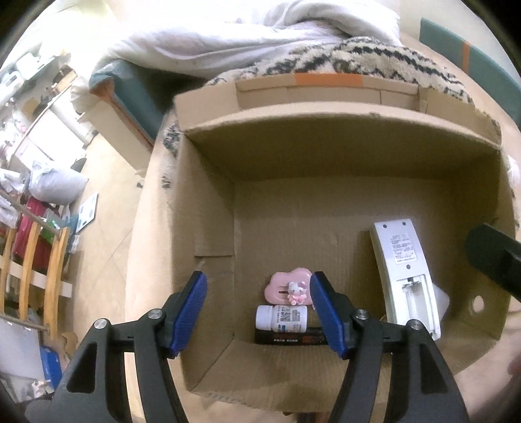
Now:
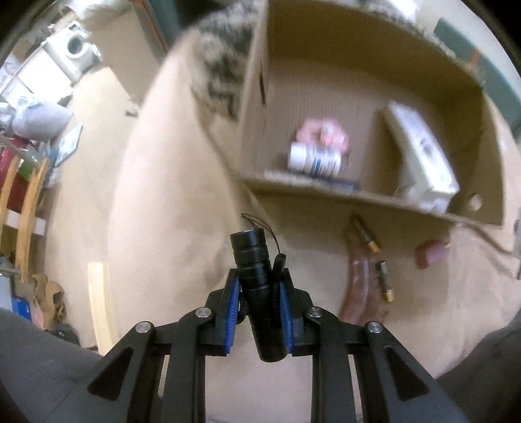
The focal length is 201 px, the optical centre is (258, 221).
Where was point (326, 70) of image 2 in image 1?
[298, 187]
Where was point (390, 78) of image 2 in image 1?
[380, 171]
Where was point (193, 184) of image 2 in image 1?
hidden
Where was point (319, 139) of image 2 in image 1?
[286, 297]
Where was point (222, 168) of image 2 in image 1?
hidden
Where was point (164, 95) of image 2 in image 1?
[149, 218]
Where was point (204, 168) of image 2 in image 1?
hidden
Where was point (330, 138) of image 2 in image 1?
[297, 297]
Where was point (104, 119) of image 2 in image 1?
[118, 188]
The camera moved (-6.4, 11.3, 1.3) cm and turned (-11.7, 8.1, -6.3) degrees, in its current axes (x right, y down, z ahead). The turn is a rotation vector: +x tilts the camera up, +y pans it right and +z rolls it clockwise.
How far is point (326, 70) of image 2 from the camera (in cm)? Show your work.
In image 1: (298, 187)
Lens distortion: too large to triangulate
Estimated depth ≈ 18.5 cm
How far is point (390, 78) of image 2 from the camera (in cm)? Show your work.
In image 1: (380, 171)
Lens distortion: too large to triangulate
Estimated depth ≈ 17.0 cm
